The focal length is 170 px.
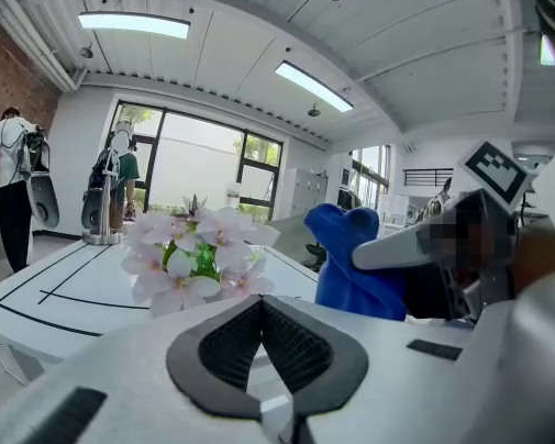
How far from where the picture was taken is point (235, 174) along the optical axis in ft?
10.24

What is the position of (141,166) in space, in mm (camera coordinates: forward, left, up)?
(2175, 2278, 935)

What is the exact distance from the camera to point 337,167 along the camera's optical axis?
159.13 inches

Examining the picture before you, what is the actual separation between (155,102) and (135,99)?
36.7cm

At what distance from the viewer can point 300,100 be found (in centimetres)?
231.4

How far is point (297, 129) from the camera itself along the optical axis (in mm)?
3222

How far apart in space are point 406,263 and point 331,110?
3.13 metres

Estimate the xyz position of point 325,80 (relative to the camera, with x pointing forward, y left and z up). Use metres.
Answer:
(1.763, -0.682, 1.849)

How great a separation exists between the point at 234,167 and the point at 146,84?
2.17m

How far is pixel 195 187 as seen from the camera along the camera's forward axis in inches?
108.45

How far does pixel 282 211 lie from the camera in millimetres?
3217

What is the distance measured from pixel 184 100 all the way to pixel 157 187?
1.57 metres

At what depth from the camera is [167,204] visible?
2530 mm

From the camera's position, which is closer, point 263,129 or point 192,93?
point 192,93

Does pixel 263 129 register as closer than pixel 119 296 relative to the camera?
No

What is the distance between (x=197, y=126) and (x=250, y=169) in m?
1.32

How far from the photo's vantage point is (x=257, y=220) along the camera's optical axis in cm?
351.7

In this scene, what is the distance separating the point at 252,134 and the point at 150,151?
1983 mm

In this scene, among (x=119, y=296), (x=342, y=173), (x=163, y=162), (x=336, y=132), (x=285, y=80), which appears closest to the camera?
(x=119, y=296)

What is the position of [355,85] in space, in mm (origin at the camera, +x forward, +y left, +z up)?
(1522, -948, 1572)

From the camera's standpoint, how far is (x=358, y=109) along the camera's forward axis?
2.25 meters

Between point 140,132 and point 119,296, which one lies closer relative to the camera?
point 119,296

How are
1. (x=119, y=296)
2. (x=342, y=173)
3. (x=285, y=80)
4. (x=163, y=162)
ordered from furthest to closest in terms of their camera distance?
(x=342, y=173)
(x=163, y=162)
(x=285, y=80)
(x=119, y=296)
